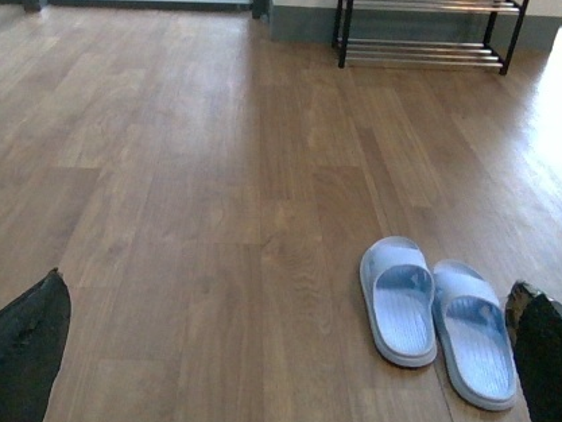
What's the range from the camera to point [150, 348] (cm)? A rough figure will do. 70
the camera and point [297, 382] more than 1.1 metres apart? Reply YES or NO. NO
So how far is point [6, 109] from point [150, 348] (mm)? 869
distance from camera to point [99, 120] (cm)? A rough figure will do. 124
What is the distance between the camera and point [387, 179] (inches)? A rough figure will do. 43
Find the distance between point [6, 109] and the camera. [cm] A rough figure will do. 126
